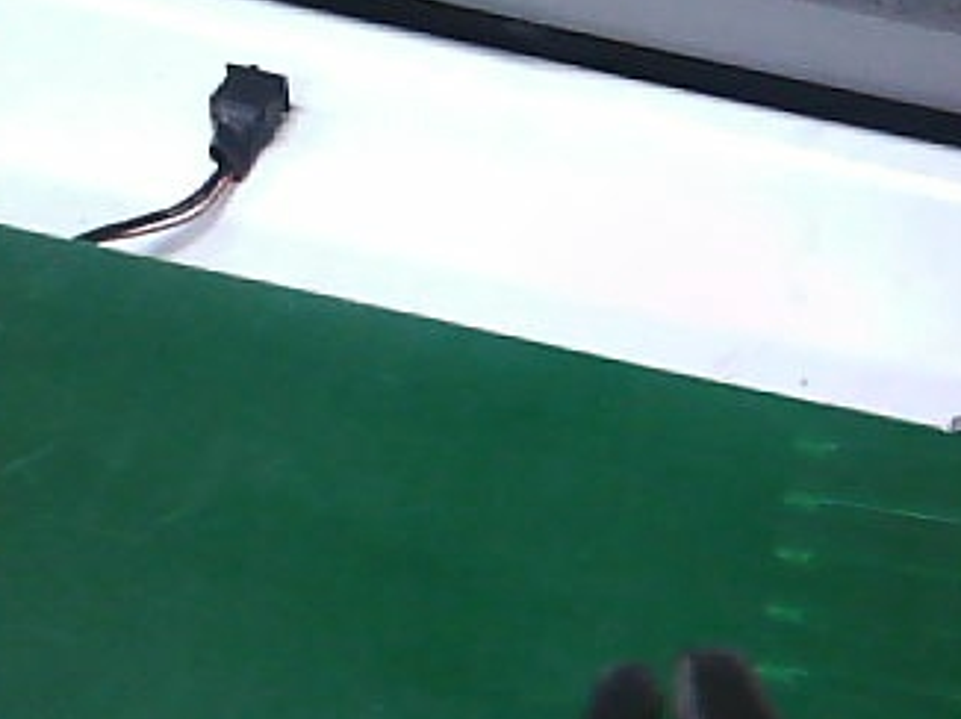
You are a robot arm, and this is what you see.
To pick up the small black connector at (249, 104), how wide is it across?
Looks like 2.3 cm.
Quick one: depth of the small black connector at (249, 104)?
Looks like 48.0 cm.
